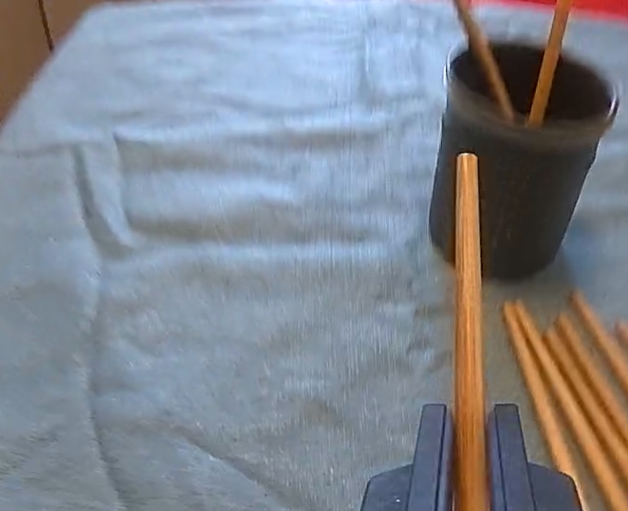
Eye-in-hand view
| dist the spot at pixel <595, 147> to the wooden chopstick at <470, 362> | 16.4 centimetres |
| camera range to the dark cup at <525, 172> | 24.0 centimetres |
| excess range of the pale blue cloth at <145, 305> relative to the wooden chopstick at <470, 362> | 16.9 centimetres |
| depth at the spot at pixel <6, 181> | 36.0 centimetres |
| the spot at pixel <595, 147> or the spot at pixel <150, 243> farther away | the spot at pixel <150, 243> |
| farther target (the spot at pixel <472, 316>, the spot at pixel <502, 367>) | the spot at pixel <502, 367> |
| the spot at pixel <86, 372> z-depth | 26.6 centimetres |
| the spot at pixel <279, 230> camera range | 32.2 centimetres |
